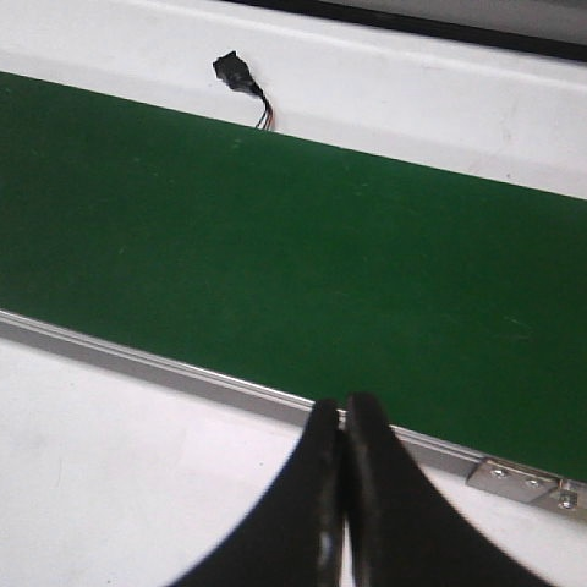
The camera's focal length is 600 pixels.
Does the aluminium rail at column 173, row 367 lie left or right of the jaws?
left
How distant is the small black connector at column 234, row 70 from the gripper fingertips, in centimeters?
39.1 cm
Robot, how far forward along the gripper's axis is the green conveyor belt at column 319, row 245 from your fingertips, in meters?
0.205 m
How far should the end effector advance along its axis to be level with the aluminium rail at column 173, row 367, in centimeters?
16.4 cm
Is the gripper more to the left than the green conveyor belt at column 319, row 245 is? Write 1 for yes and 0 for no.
0
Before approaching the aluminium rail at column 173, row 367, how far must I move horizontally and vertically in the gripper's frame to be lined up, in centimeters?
left 8.4 cm, then down 7.3 cm
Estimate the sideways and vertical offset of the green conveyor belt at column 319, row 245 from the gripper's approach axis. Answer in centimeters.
left 1.2 cm, then down 2.3 cm
